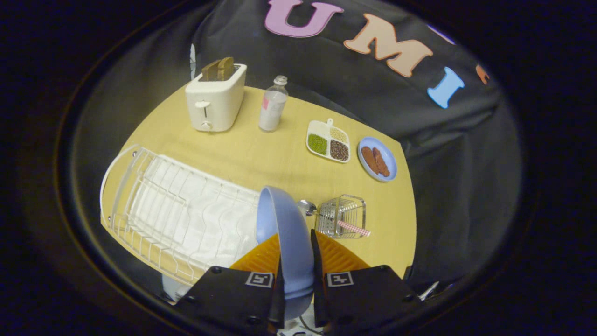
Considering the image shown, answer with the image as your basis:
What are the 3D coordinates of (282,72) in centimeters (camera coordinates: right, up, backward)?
(-10.4, 57.4, -58.6)

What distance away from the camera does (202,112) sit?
28.8 centimetres

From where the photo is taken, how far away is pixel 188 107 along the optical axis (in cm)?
26.8

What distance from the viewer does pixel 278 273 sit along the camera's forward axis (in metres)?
0.072

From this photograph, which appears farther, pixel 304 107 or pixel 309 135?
pixel 304 107

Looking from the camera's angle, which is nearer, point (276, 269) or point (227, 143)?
point (276, 269)

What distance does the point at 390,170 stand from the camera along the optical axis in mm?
550

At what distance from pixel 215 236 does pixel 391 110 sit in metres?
0.923

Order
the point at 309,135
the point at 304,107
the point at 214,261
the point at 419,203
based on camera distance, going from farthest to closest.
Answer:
the point at 419,203 > the point at 304,107 > the point at 309,135 > the point at 214,261

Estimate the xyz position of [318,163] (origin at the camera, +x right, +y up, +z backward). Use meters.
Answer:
(0.044, 0.036, -0.461)

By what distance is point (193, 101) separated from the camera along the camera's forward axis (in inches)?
9.85

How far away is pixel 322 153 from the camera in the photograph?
18.37 inches

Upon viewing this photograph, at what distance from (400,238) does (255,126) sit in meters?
0.674

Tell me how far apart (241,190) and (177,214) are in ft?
0.605

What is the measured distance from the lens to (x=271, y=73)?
59.8cm

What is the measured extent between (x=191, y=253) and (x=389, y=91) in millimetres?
993

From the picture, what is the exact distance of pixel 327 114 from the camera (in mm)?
606
